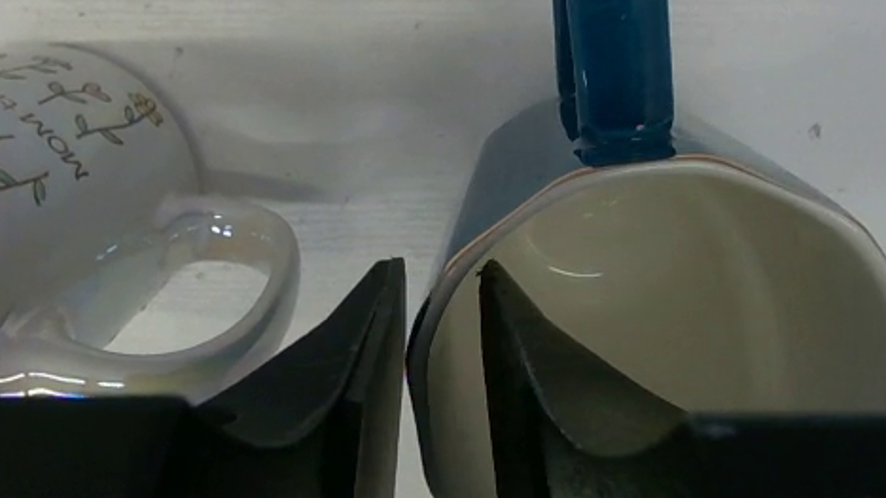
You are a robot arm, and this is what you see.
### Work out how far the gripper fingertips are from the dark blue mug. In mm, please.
78

